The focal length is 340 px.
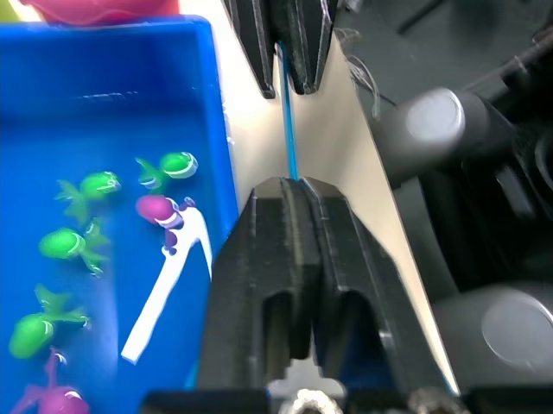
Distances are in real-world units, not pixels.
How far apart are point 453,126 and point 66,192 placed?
395 mm

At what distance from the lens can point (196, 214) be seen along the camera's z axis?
0.222m

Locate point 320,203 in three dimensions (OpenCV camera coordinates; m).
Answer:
(0.009, 0.000, 0.070)

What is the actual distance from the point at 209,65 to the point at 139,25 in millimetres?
50

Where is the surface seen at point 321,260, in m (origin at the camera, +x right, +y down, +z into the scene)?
(0.008, 0.010, 0.062)

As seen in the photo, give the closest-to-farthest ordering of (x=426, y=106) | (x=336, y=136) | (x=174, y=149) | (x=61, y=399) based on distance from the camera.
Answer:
(x=61, y=399) → (x=174, y=149) → (x=336, y=136) → (x=426, y=106)

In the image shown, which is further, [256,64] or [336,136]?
[336,136]

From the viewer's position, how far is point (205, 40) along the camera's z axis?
20.6cm

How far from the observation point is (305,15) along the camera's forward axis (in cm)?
10.4

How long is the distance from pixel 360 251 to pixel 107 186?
0.203 m

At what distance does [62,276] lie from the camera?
0.685ft

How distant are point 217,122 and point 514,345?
0.319 meters

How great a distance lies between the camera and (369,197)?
0.285m

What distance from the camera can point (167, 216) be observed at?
214 mm

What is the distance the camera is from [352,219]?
6.8 centimetres

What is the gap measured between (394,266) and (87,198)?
8.50 inches

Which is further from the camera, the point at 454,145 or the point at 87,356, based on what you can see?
the point at 454,145

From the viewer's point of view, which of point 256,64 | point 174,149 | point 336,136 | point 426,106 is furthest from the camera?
point 426,106

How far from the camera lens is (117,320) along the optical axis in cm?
20.0

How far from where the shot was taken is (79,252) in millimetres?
211

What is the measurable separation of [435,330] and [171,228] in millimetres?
191

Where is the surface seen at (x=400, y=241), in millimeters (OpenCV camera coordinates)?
(98, 29, 266)

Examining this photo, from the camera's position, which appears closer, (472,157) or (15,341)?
(15,341)
